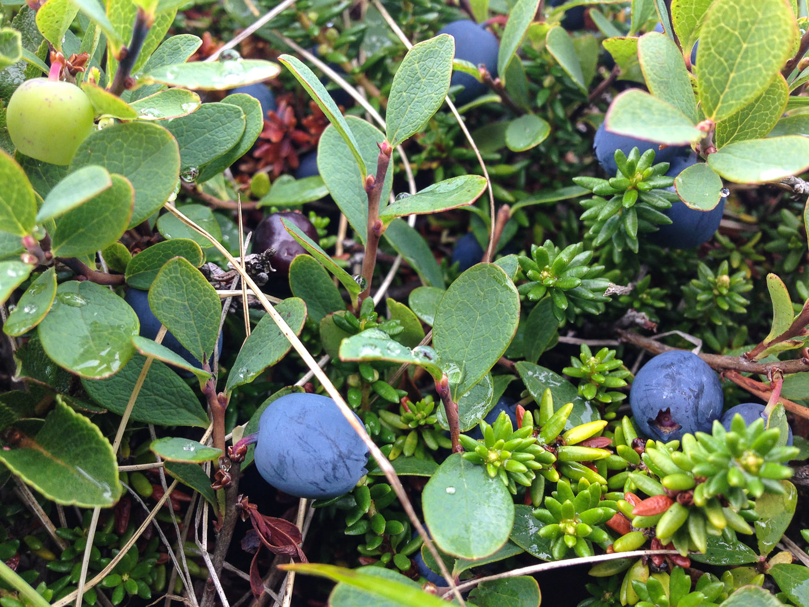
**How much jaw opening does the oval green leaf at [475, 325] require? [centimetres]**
0.8 cm

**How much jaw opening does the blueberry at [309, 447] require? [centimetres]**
0.9 cm

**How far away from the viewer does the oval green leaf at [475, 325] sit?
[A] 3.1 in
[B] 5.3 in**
[A] 3.1 in

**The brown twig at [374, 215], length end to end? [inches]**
0.7 in

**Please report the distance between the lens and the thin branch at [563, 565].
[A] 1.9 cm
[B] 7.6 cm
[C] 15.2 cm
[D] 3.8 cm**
[B] 7.6 cm

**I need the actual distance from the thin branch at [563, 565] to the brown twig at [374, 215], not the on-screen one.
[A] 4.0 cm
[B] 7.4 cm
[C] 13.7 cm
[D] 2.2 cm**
[A] 4.0 cm

